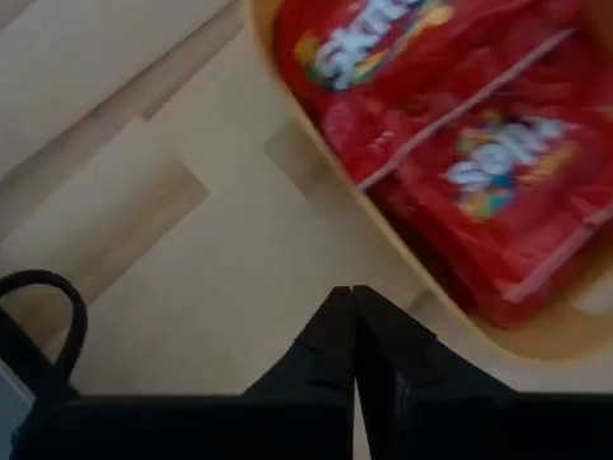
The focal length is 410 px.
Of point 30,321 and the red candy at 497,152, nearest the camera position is the red candy at 497,152.
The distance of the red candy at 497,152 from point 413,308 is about 76 millimetres.
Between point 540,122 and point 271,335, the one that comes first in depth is point 540,122.
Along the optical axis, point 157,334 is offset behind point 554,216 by 47 millimetres.
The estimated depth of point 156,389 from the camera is 180 millimetres.
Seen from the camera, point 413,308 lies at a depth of 180 millimetres.
